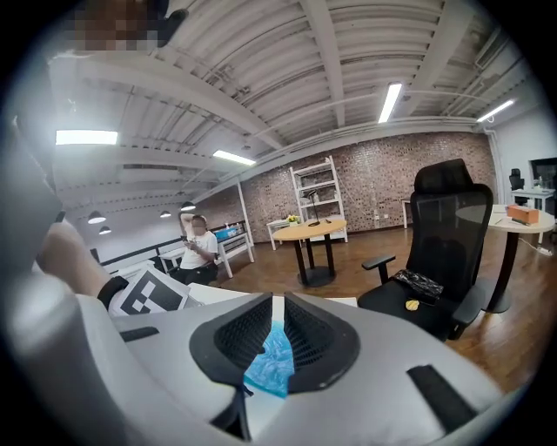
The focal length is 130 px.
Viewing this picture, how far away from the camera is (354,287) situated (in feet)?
4.409

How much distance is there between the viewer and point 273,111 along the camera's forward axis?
2057 mm

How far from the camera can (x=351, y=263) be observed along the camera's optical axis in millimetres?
1912

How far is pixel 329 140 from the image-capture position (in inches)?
118.34

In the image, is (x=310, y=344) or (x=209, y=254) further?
(x=209, y=254)

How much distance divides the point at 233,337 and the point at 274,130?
354.5 cm

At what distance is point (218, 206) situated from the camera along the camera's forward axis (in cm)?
509.3

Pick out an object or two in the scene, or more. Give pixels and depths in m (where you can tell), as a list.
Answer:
- seated person (201, 253): 1.432 m
- round wooden table (312, 231)
- brick wall (383, 183): 2.716 m

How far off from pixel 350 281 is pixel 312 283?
50.0 centimetres

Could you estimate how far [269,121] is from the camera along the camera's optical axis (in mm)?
2353

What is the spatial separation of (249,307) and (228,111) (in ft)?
7.630

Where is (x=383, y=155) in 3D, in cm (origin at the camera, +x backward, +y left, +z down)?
(-256.8, -261.7, -177.1)

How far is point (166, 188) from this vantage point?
3.456 meters

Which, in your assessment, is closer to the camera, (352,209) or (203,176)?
(352,209)

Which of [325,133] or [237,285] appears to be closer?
[237,285]

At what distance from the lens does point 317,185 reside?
2.865 metres

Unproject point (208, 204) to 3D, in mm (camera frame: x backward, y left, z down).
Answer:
(-5335, 3127, -943)

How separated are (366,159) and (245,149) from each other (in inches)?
115.52
